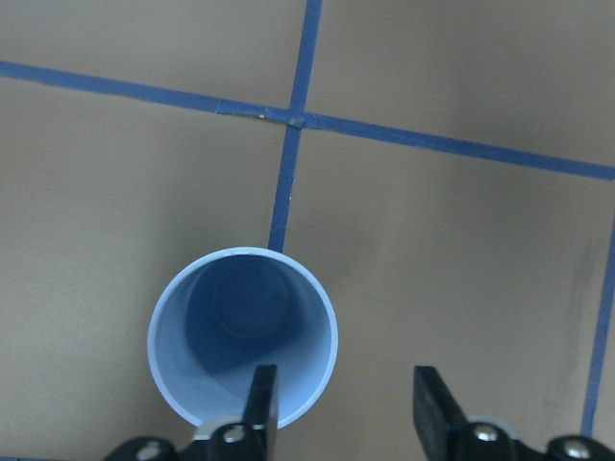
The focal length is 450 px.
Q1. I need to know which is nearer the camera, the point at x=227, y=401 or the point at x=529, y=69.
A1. That would be the point at x=227, y=401.

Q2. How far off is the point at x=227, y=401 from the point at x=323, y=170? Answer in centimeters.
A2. Looks like 15.3 cm.

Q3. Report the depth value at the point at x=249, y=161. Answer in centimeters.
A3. That's 28.5 cm.

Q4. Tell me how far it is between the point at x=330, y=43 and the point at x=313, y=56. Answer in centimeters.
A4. Straight line: 1.4 cm.

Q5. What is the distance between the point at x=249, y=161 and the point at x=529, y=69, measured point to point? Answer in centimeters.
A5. About 20.2 cm.

